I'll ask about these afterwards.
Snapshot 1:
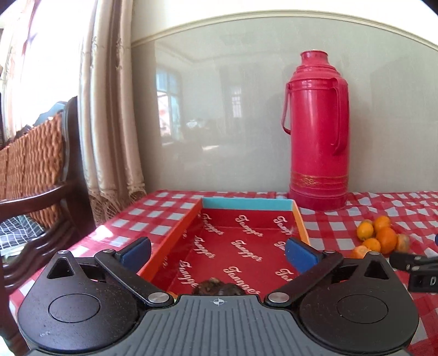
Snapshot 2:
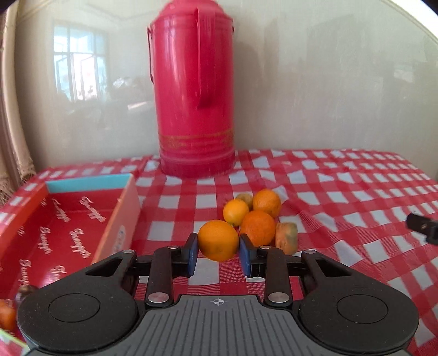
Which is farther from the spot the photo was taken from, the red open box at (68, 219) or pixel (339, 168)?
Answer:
pixel (339, 168)
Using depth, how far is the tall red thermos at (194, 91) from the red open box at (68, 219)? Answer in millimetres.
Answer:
282 millimetres
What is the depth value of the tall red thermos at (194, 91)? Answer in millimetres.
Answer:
287 millimetres
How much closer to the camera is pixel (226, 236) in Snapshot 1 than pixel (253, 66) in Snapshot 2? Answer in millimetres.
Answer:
60 millimetres
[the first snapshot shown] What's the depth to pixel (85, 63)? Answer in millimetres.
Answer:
468 millimetres
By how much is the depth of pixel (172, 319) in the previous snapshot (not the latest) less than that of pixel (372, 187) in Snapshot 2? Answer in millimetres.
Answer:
272 millimetres
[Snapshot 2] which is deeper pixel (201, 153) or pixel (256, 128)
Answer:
pixel (256, 128)
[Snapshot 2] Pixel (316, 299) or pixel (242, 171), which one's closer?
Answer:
pixel (316, 299)
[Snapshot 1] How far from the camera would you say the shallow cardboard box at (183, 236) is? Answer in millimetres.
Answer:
290 millimetres
